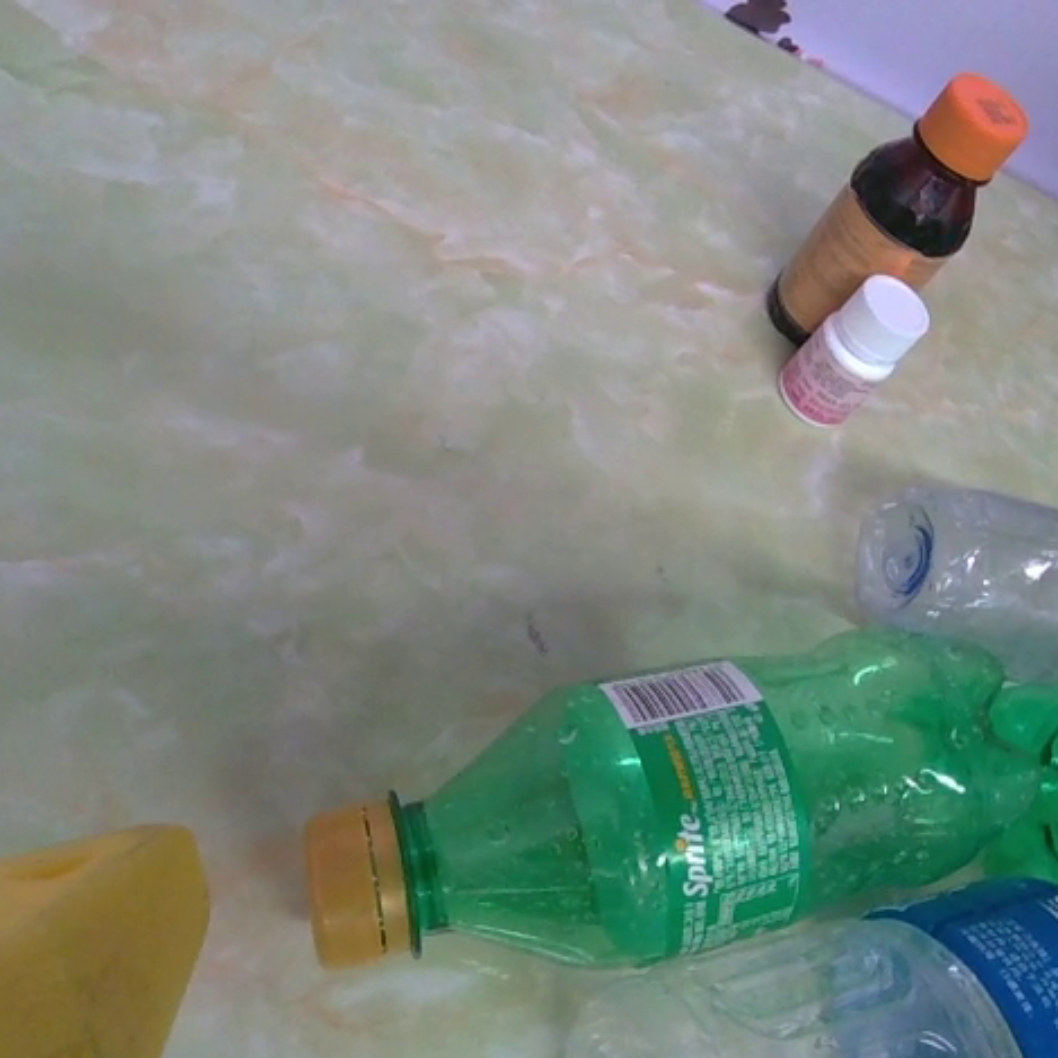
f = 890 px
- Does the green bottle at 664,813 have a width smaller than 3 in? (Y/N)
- Y
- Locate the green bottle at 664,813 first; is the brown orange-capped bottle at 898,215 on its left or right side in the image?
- right
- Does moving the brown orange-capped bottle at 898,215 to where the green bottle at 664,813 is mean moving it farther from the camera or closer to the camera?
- closer
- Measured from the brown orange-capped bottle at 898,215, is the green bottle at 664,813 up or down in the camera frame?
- down
